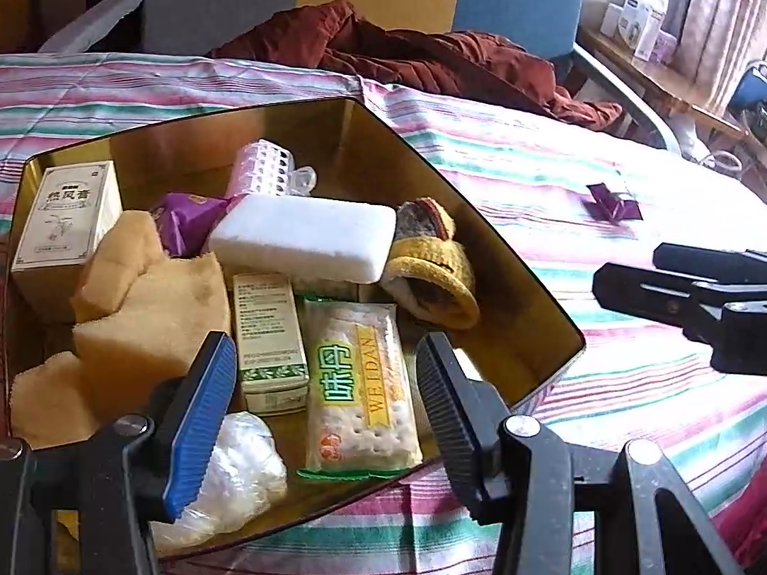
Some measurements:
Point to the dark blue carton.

I can't tell, because I don't see any dark blue carton.

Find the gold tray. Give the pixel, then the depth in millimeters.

(502, 311), 258mm

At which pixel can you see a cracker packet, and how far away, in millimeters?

(359, 381), 200mm

